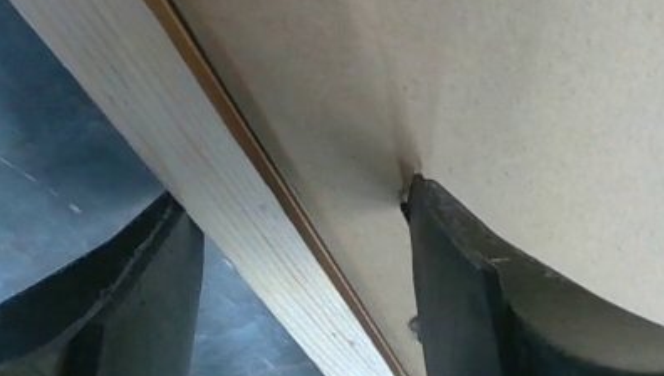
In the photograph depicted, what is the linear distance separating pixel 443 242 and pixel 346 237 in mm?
61

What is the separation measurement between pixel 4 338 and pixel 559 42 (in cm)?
11.3

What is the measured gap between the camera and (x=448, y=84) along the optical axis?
14.5cm

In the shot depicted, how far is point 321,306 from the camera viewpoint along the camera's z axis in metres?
0.180

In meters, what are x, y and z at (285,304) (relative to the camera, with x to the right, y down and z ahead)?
(-0.011, 0.027, 0.176)

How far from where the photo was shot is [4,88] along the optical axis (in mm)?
123

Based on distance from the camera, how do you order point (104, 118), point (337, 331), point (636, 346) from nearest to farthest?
point (636, 346) → point (104, 118) → point (337, 331)

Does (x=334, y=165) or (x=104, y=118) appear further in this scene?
(x=334, y=165)

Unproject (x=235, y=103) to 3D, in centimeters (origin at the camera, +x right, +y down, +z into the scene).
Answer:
(-1.8, -1.6, 13.6)

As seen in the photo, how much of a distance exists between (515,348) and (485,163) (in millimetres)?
92

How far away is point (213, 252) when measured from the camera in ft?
0.565

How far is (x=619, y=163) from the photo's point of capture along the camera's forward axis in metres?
0.178

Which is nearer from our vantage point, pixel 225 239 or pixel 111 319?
pixel 111 319

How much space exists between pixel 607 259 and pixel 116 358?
6.41 inches

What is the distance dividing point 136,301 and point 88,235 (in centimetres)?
7.2

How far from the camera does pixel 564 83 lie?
0.500 ft

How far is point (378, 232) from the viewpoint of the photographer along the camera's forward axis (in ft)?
0.576

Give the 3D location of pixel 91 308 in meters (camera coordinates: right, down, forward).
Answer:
(-0.028, 0.014, 0.085)

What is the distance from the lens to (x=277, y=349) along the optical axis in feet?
0.698

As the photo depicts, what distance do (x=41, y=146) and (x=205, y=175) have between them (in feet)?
0.102

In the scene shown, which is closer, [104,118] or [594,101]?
[104,118]

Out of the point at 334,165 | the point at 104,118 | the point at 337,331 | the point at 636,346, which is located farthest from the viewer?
the point at 337,331

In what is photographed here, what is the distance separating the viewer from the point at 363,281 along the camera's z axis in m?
0.189
